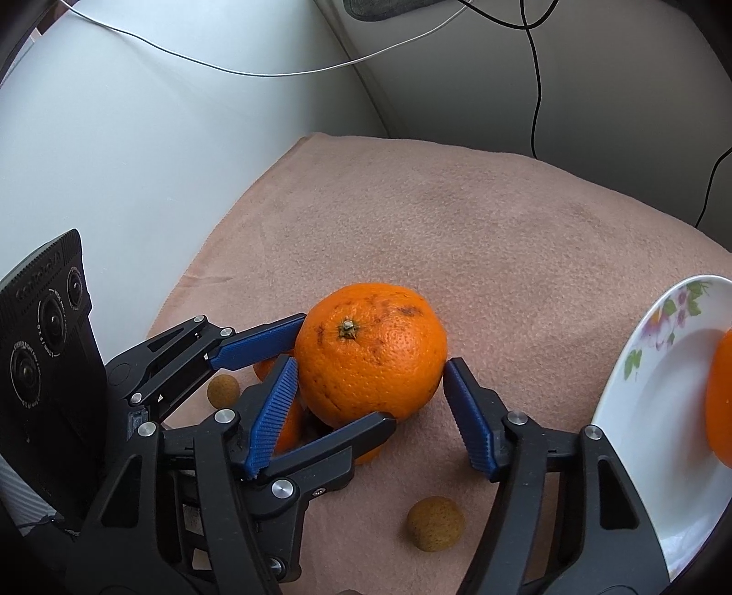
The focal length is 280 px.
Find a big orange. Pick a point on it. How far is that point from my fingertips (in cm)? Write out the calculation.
Where the fingertips would meet: at (370, 366), depth ≈ 12.9 cm
Big orange: at (372, 346), depth ≈ 10.4 cm
Ahead = object depth - fingertip depth = 10.4 - 12.9 = -2.5 cm
Right of the fingertips ≈ 0.1 cm
Down from the fingertips ≈ -1.5 cm
Total distance = √(ahead² + right² + down²) = √((-2.5)² + 0.1² + (-1.5)²) = 2.9 cm
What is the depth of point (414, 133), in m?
0.406
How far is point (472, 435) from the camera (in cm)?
7.8
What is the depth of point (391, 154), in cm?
24.1
